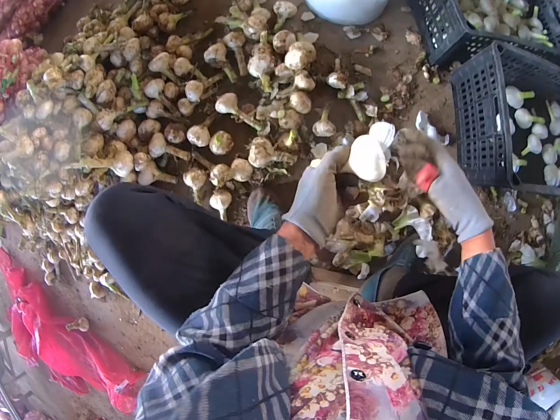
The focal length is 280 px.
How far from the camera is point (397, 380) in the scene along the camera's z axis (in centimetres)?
20.7

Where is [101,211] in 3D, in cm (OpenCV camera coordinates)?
(-22.8, -0.3, 30.5)

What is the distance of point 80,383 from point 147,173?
4.267ft

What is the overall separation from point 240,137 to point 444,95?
0.54 metres

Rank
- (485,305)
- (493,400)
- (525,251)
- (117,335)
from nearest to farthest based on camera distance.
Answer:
(493,400), (485,305), (525,251), (117,335)

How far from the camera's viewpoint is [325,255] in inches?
26.34

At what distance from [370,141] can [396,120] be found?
36.3 cm

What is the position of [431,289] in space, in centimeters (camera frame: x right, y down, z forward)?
(32.2, 16.4, 51.6)

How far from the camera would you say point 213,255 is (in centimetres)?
39.2

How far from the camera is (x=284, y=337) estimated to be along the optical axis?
1.132 feet

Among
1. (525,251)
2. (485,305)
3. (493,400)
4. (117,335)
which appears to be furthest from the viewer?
(117,335)

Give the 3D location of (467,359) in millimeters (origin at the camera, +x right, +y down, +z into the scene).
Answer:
(240, 186, 260)

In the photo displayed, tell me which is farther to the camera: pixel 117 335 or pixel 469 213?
pixel 117 335

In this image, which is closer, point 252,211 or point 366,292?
point 366,292

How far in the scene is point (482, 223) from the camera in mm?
282

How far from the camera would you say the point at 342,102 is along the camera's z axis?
638mm

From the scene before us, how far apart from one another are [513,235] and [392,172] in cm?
42.1

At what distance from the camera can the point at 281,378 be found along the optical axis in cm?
21.4

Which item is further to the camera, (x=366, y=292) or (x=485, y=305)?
(x=366, y=292)

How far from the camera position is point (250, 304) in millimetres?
309

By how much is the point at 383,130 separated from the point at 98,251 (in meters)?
0.40

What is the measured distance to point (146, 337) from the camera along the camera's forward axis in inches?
33.44

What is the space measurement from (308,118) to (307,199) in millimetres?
373
